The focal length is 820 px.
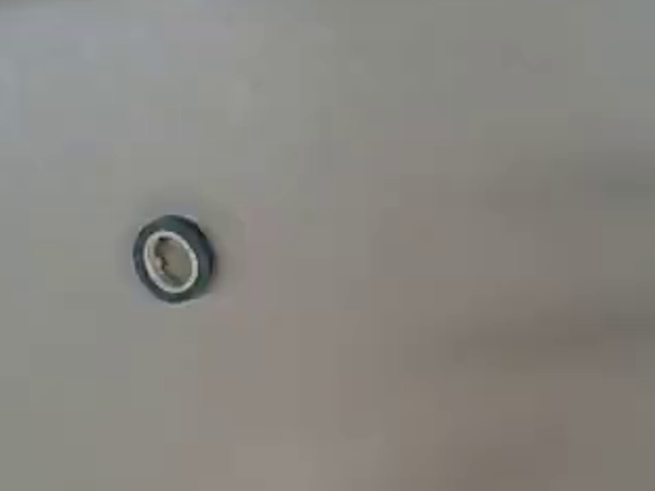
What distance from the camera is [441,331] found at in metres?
0.559

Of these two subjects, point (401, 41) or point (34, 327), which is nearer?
point (401, 41)

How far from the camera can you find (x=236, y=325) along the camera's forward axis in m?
0.566

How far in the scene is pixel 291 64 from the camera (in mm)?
534

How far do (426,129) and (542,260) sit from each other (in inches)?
4.58

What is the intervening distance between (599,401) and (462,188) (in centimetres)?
18.1

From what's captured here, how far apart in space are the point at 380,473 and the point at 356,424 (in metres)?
0.042

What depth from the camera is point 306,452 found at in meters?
0.580

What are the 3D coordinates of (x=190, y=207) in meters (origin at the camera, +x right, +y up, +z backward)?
(-0.090, 0.024, -0.554)

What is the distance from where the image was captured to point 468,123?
0.534 meters

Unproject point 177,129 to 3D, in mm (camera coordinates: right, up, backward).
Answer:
(-95, 73, -545)

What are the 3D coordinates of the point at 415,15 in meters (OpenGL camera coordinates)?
(0.055, 0.140, -0.525)

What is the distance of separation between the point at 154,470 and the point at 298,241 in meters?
0.202

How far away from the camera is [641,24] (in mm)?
518

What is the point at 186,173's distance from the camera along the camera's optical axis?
0.550m

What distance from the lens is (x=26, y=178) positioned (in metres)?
0.557

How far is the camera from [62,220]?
56.0 cm

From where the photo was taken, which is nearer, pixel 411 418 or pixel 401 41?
pixel 401 41

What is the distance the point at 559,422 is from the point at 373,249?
182mm

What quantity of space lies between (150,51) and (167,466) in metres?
0.286
